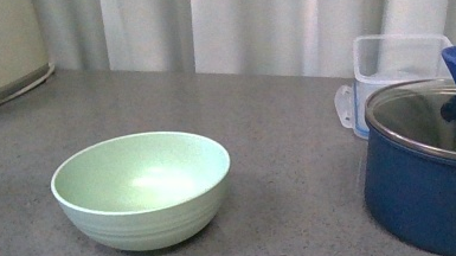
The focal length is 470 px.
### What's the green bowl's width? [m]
0.126m

